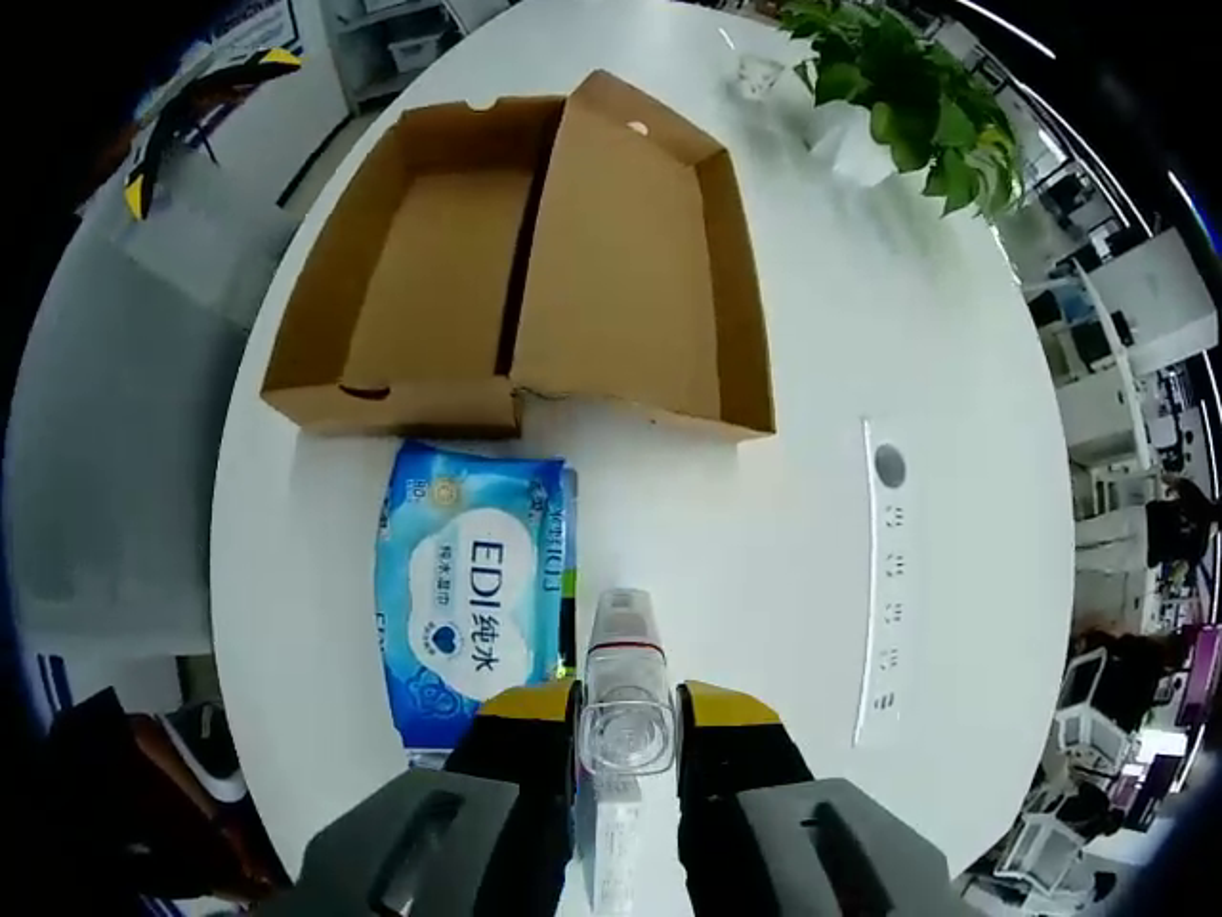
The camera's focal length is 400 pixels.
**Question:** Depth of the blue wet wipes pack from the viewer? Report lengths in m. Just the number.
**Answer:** 0.207

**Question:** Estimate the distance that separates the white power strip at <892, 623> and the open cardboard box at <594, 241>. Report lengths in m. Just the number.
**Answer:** 0.376

